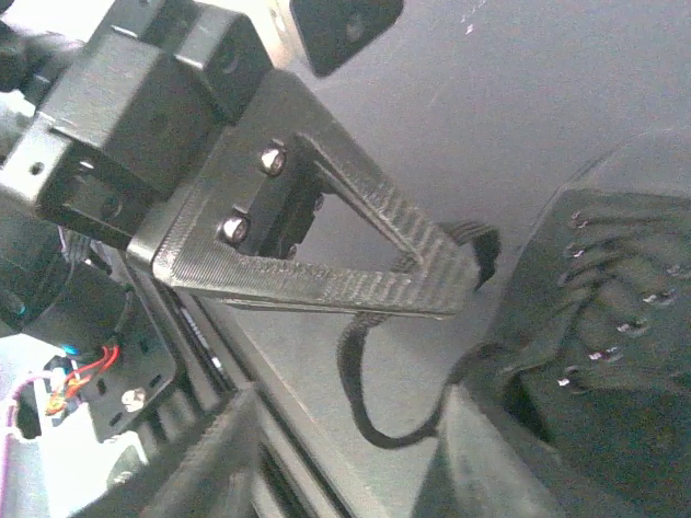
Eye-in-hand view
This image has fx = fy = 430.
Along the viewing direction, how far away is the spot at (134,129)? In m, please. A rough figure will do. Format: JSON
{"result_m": 0.10}
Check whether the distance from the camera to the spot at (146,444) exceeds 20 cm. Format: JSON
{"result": false}
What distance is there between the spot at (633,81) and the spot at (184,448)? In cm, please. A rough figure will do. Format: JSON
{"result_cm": 32}
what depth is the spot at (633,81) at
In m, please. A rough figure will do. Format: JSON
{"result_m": 0.27}
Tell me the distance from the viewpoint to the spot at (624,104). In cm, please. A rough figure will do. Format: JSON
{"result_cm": 26}
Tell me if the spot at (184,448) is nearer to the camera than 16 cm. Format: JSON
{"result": true}
